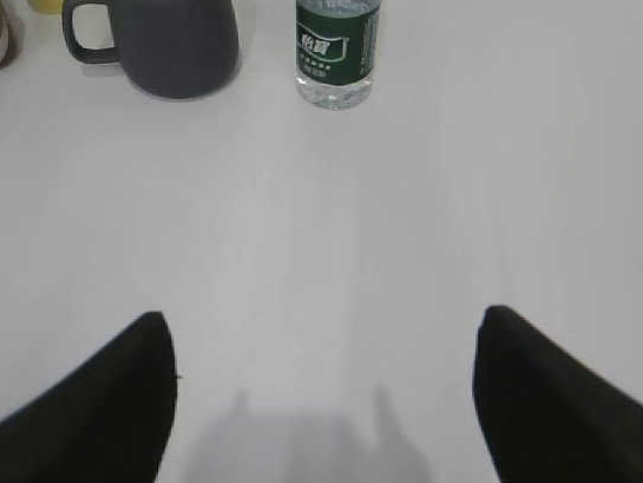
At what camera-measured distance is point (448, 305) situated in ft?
1.06

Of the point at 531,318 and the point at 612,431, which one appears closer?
the point at 612,431

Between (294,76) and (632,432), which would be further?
(294,76)

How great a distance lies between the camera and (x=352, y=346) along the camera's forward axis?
308mm

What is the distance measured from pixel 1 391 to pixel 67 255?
8.2 cm

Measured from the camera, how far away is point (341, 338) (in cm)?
31.1

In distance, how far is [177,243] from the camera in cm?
34.6

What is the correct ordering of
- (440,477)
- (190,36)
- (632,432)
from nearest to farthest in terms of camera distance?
(632,432)
(440,477)
(190,36)

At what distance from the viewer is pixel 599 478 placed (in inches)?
2.96

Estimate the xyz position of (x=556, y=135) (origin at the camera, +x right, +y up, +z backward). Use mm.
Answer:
(165, 74, -403)

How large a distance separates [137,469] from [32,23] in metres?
0.48

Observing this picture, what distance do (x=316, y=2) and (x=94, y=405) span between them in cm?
31.6

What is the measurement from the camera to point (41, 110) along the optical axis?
16.25 inches

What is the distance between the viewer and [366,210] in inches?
14.27

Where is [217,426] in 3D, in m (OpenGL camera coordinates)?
(-0.050, -0.089, -0.283)

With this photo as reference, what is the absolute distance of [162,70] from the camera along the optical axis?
399 mm

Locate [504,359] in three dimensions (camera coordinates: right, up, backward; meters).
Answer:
(0.034, -0.022, -0.107)

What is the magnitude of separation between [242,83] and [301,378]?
23.9 cm

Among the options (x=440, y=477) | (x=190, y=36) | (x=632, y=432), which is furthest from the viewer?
(x=190, y=36)

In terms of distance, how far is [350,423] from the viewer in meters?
0.28

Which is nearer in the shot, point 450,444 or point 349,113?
point 450,444

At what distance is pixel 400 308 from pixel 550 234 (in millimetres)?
109

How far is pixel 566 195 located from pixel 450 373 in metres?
0.15
